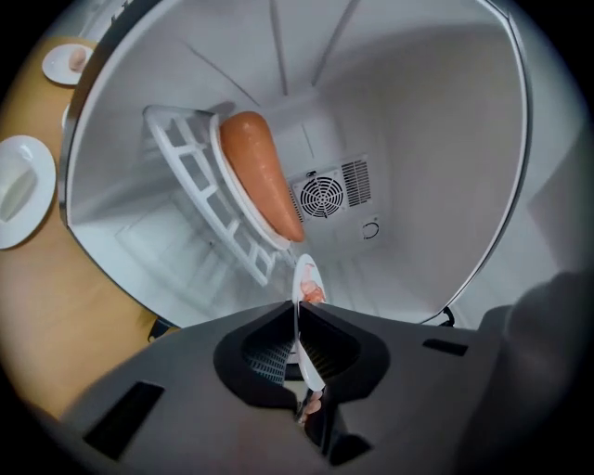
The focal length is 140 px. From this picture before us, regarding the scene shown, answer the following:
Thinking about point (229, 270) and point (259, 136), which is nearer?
point (259, 136)

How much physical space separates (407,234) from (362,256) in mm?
119

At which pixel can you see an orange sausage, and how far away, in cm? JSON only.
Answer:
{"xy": [260, 171], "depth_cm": 12.0}

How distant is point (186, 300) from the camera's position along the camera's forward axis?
17.8 centimetres

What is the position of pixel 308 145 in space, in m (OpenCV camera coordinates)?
(0.023, -0.144, 0.203)

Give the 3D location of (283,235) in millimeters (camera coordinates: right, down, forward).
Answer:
(-14, 1, 180)

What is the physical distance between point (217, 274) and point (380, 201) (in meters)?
0.36

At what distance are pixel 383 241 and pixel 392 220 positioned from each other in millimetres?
62

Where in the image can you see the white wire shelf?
(200,176)

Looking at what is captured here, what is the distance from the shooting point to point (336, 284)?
290 millimetres

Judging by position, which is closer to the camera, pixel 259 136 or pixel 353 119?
pixel 259 136

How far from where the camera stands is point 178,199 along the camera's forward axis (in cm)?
21.3

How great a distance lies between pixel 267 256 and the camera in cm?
15.0

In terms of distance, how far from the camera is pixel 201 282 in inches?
8.67

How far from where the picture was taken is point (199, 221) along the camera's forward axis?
250 mm

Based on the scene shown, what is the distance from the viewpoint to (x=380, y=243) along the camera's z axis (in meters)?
0.32

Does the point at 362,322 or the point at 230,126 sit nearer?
the point at 362,322

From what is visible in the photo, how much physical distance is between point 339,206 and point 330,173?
0.211 ft

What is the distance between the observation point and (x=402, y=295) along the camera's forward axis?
208 mm
